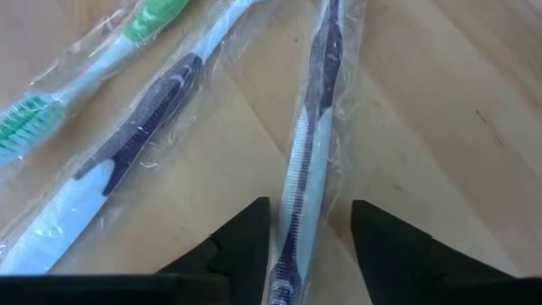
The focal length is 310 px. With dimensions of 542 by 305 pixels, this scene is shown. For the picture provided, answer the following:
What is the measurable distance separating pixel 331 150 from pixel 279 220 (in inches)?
1.16

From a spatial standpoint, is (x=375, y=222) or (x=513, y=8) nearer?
(x=375, y=222)

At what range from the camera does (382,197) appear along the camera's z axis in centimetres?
10.1

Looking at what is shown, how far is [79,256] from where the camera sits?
3.97 inches

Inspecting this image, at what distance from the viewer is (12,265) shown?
0.097m

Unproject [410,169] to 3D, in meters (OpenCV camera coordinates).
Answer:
(0.048, 0.006, 0.103)

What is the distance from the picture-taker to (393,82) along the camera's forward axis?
0.358 feet

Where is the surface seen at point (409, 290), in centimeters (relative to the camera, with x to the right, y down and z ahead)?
(3.1, 3.1, 6.6)

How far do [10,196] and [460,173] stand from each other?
0.153 metres

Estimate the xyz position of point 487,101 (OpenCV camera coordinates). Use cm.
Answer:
(7.8, -1.8, 10.7)

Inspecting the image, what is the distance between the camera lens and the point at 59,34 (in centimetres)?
11.8

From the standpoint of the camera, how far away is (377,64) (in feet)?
0.362

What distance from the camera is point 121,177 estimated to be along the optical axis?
10.4 cm

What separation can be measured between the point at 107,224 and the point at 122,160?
22 mm

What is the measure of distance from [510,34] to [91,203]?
0.162m

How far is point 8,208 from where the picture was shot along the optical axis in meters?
0.105

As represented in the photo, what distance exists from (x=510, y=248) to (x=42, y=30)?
7.21 inches

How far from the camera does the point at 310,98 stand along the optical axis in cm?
10.5

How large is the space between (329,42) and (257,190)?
0.058 metres

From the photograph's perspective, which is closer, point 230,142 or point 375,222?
point 375,222

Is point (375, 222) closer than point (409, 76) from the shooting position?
Yes
